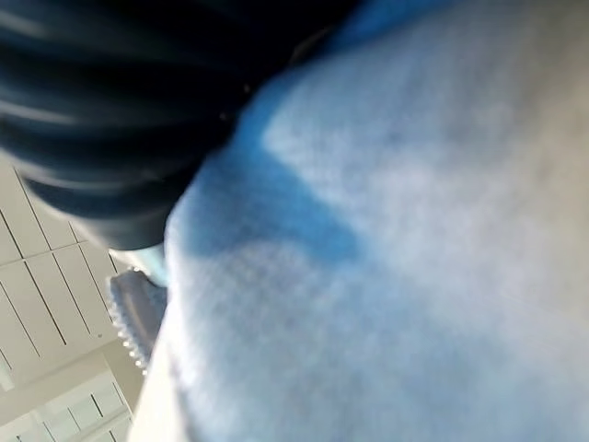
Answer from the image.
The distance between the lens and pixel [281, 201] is 69 millimeters.
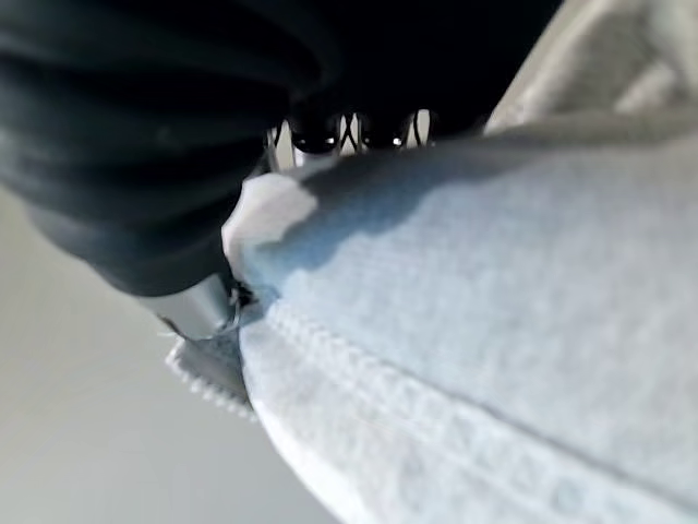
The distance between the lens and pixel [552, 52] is 121 millimeters.
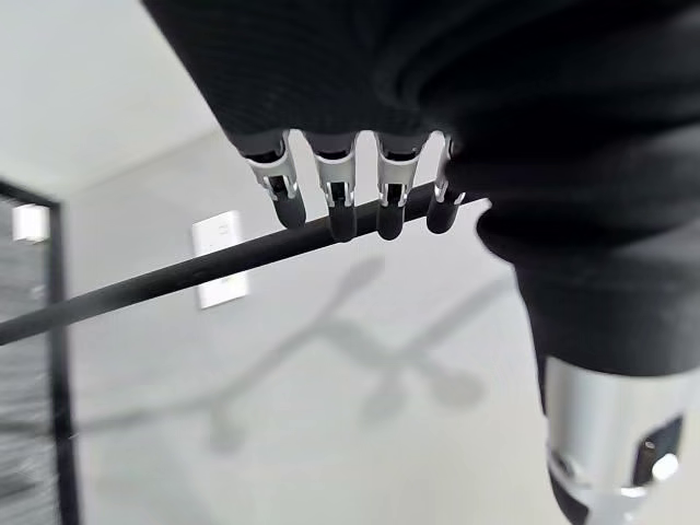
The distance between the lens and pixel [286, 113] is 89 millimeters.
